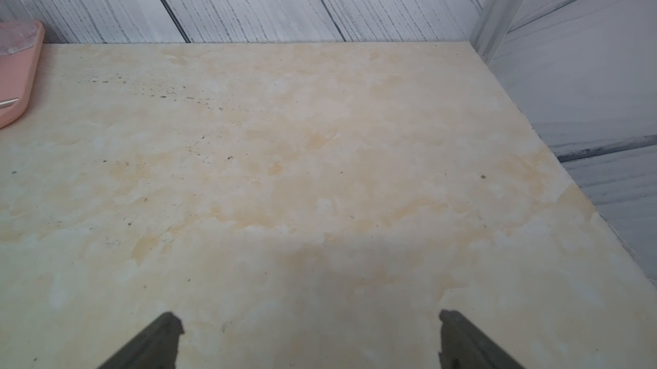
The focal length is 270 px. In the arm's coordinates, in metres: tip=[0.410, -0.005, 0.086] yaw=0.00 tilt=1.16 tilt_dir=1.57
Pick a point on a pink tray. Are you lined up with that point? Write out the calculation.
Pink tray: pixel (5, 73)
Going straight down, the gripper lands at: (312, 348)
Error right in the image ~ -0.346 m
Error up in the image ~ 0.237 m
Image right, in the arm's axes = (cos(yaw), sin(yaw)) = (cos(0.00), sin(0.00)) = (1.000, 0.000)
Image up, in the arm's axes = (-sin(yaw), cos(yaw)) = (0.000, 1.000)
Move = error right * image right + error up * image up = -0.346 * (1.000, 0.000) + 0.237 * (0.000, 1.000) = (-0.346, 0.237) m
New position = tip + move = (0.410, -0.005) + (-0.346, 0.237) = (0.064, 0.232) m
Distance to move = sqrt((-0.346)**2 + 0.237**2) = 0.419 m
Lined up (within 0.02 m)? 0.419 >= 0.02, so no
